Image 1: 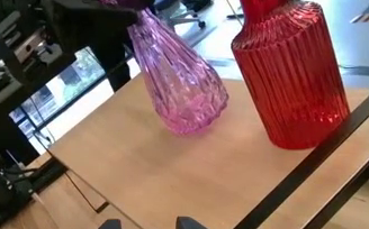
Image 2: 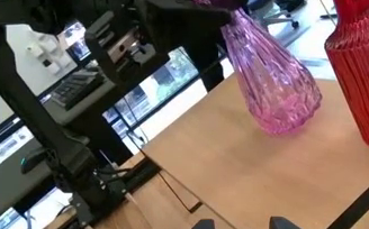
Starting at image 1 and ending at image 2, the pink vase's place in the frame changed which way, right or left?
right
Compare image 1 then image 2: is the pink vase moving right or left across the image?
right
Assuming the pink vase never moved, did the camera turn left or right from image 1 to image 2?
left
